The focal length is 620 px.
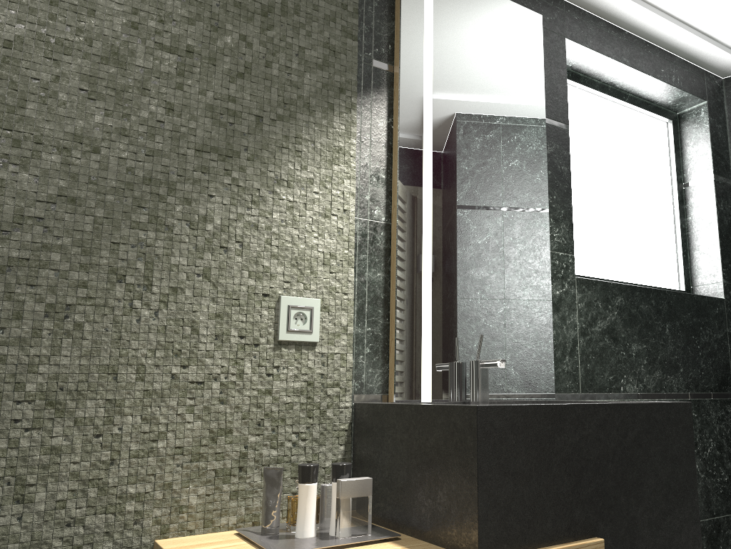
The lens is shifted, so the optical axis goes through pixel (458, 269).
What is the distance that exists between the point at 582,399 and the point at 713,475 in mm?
907

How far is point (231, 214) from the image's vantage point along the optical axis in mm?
1762

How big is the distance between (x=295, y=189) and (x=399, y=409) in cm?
73

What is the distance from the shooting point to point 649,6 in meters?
2.87

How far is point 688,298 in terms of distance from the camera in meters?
2.96

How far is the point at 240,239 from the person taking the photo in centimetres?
177

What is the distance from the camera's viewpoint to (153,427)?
1.56 meters

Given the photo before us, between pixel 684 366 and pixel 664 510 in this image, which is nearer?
pixel 664 510

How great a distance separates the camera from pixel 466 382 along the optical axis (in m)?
2.09

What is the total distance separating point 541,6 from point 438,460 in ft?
6.66

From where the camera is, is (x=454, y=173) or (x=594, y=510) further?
(x=454, y=173)

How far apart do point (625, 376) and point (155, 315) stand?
5.98 feet

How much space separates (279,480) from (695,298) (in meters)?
2.17

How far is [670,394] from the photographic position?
9.09 ft

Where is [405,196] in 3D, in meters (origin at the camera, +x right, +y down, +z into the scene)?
(-0.18, -0.24, 2.06)

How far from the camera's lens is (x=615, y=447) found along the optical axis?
5.35 ft

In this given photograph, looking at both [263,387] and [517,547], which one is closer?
[517,547]

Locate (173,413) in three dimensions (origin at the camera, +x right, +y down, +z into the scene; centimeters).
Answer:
(-73, 37, 159)

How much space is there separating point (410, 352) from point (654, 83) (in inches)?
80.2

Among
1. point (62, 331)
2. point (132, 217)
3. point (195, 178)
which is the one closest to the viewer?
point (62, 331)

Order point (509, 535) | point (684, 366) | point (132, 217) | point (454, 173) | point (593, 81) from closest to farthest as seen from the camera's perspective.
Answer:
point (509, 535) < point (132, 217) < point (454, 173) < point (684, 366) < point (593, 81)

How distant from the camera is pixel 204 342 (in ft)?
5.47

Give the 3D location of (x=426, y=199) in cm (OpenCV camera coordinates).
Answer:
(-11, -24, 211)
